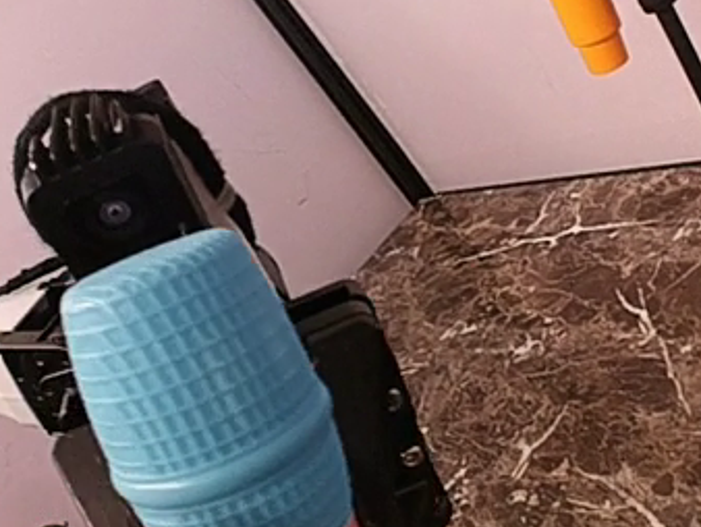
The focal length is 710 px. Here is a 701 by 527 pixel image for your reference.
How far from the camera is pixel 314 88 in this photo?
1010mm

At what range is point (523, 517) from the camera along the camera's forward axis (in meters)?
0.46

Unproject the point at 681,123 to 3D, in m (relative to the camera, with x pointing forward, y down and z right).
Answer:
(0.642, -0.136, 0.328)

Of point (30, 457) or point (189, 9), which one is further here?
point (189, 9)

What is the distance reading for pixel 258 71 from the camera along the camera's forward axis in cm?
96.6

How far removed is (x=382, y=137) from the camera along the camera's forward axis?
1.04 m

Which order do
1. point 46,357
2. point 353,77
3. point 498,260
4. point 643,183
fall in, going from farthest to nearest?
point 353,77, point 498,260, point 643,183, point 46,357

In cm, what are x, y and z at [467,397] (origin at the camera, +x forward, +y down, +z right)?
(60.7, 11.7, 10.1)

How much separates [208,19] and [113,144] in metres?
0.84

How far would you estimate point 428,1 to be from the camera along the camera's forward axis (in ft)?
2.53

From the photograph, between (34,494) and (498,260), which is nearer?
(498,260)

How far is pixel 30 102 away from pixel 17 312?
597 mm

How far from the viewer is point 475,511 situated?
49.2 centimetres

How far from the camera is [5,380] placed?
310 millimetres

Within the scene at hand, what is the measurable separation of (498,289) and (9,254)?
57.5 cm

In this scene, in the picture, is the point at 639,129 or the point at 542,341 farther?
the point at 639,129

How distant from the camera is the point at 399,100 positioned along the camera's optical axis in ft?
3.14

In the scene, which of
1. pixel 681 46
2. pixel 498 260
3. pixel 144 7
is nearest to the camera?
pixel 681 46

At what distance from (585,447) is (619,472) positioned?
0.04 meters

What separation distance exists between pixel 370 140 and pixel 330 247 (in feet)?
0.56

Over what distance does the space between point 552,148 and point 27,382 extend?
668 millimetres

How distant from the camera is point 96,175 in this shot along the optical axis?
0.516 feet

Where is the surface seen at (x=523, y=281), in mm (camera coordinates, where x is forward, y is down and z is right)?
(687, 18, 170)
